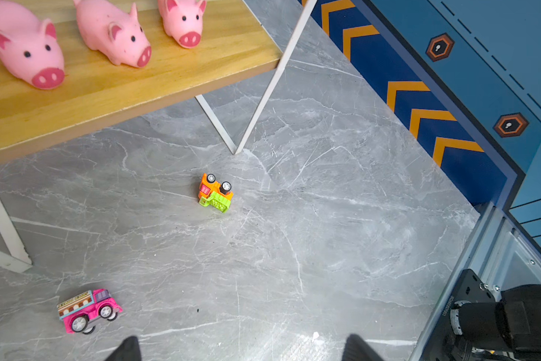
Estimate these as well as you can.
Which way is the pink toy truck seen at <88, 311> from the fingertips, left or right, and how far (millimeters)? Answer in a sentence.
For the fingers to line up with the pink toy truck seen at <88, 311>, the hand should shift 147 mm left.
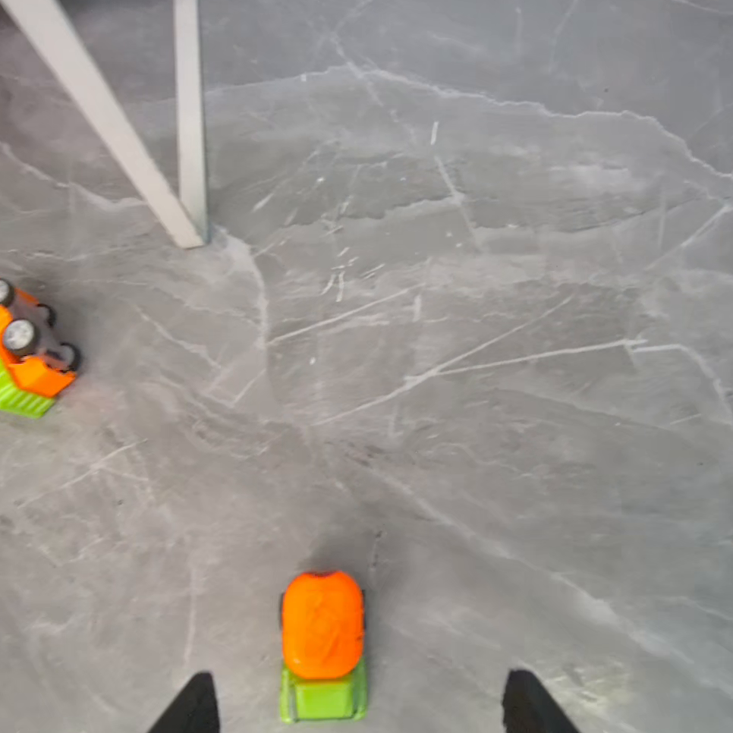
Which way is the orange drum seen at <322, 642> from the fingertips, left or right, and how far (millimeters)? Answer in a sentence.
For the fingers to line up with the orange drum seen at <322, 642>, the hand should shift 10 mm left.
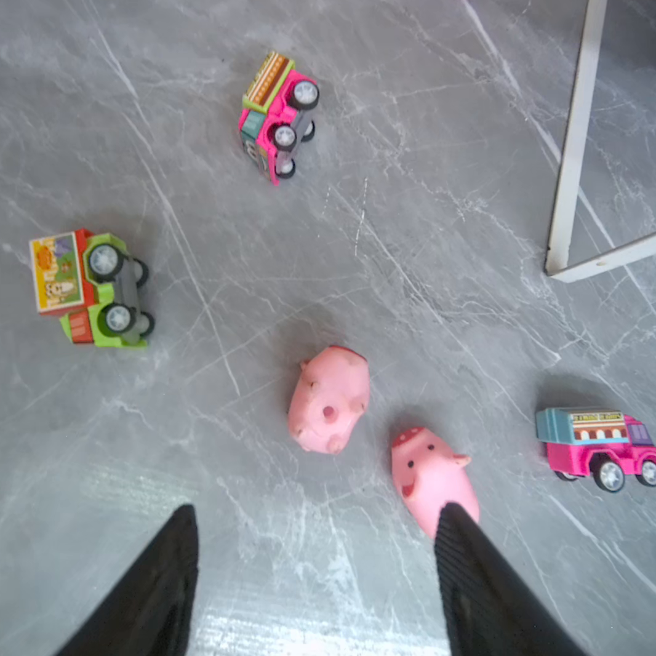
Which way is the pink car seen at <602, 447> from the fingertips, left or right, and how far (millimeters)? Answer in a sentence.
For the fingers to line up with the pink car seen at <602, 447>, the hand should shift 133 mm right.
